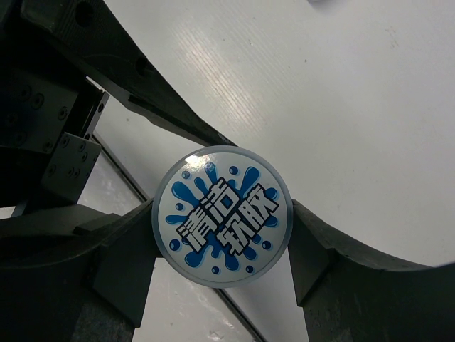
Q: you're the gripper. is the white splash-printed lid near (222, 213) less than 2 in from your fingertips? Answer in JSON.
A: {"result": true}
